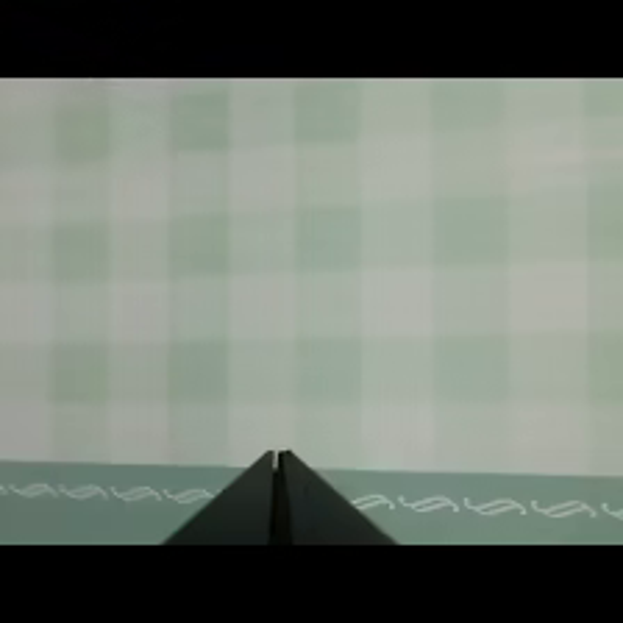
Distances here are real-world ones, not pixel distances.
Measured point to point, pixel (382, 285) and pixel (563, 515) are 16 centimetres apart.
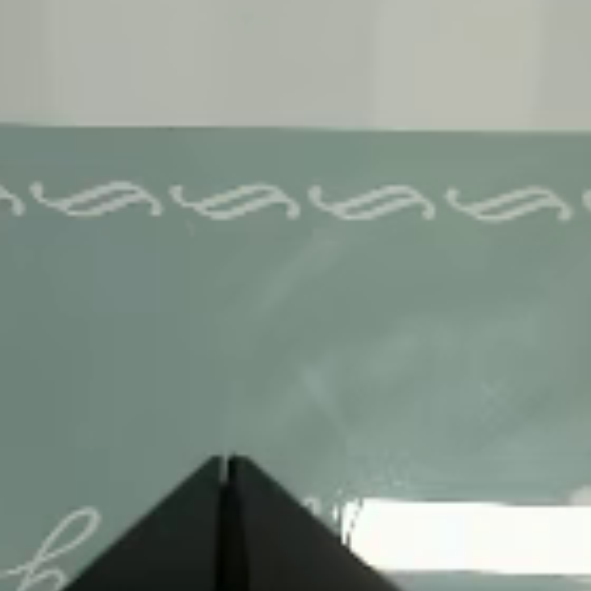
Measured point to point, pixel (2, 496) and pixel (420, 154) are 16 centimetres apart.
